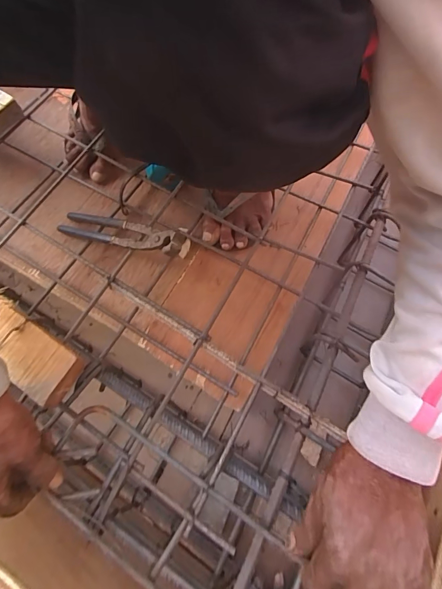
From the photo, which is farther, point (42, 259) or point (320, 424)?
point (42, 259)

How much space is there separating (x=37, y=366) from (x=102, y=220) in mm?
220

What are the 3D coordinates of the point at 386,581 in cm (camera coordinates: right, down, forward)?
(12.4, 20.1, 33.1)

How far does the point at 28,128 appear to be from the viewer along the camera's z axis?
25.41 inches

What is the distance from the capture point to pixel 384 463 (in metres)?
0.33

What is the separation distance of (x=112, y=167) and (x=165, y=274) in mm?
222

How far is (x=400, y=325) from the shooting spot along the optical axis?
1.056 ft

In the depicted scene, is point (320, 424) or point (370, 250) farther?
point (370, 250)

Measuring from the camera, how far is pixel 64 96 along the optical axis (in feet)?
2.18

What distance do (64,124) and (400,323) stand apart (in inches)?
26.63

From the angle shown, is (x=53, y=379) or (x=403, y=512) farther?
(x=53, y=379)

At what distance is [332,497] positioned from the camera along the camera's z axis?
1.156ft

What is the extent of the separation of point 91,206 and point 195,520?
45.6 cm

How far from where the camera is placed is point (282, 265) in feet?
1.83

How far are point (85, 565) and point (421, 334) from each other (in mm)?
410

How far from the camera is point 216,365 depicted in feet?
1.69

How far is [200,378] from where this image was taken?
51.3 centimetres

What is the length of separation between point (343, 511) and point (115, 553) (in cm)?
21.6

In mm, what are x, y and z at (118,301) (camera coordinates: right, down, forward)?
(-151, -3, 550)

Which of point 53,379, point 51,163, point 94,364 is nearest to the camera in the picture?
point 53,379

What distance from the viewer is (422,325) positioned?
0.30m

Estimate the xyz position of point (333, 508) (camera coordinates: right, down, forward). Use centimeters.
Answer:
(9.2, 16.3, 35.0)

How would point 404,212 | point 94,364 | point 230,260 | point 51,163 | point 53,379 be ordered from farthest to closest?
point 51,163
point 230,260
point 94,364
point 53,379
point 404,212
